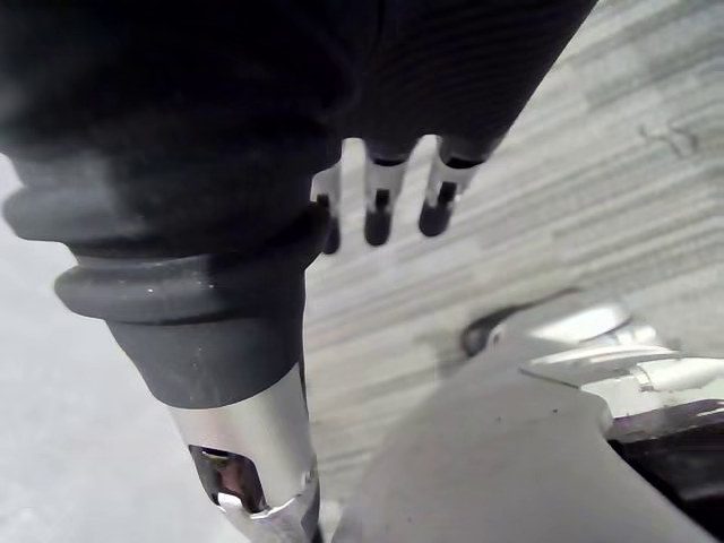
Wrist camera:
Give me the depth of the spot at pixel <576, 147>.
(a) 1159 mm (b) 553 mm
b
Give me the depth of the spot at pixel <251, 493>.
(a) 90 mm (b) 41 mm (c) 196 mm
a
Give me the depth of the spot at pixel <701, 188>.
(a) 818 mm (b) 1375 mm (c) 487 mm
c
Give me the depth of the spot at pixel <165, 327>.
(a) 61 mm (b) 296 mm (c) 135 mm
a
